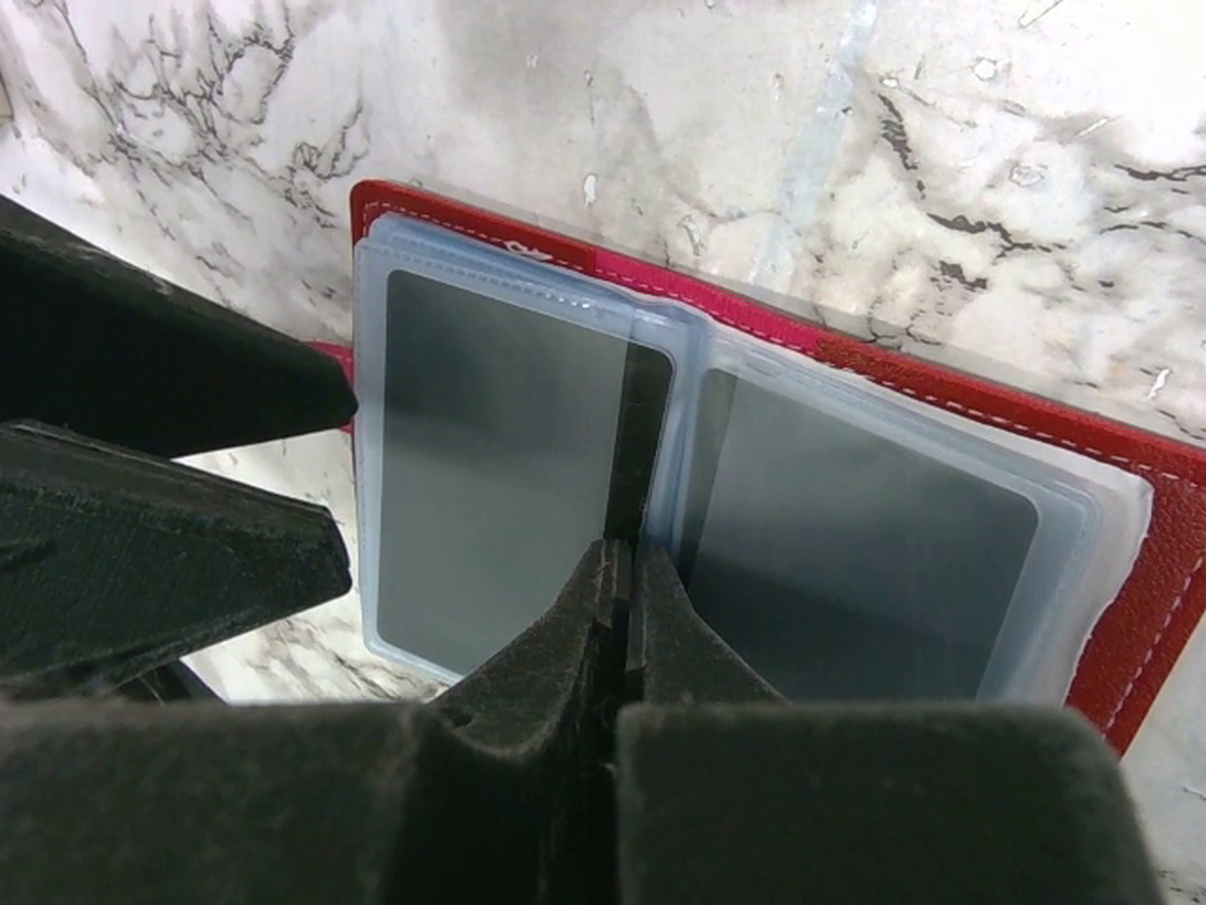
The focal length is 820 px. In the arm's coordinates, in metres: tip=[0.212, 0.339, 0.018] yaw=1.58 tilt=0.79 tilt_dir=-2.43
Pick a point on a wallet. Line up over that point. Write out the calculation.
Wallet: at (939, 538)
Going straight down, the gripper lands at: (655, 549)
Error right in the image: about 0.053 m
Error up in the image: about 0.016 m
Image right, in the arm's axes = (cos(yaw), sin(yaw)) = (cos(1.58), sin(1.58)) = (-0.009, 1.000)
Image up, in the arm's axes = (-sin(yaw), cos(yaw)) = (-1.000, -0.009)
Move = error right * image right + error up * image up = 0.053 * (-0.009, 1.000) + 0.016 * (-1.000, -0.009) = (-0.016, 0.053) m
New position = tip + move = (0.212, 0.339) + (-0.016, 0.053) = (0.196, 0.392) m
Length of the move = sqrt((-0.016)^2 + 0.053^2) = 0.055 m
Lined up before the move (within 0.02 m)? 0.055 >= 0.02, so no
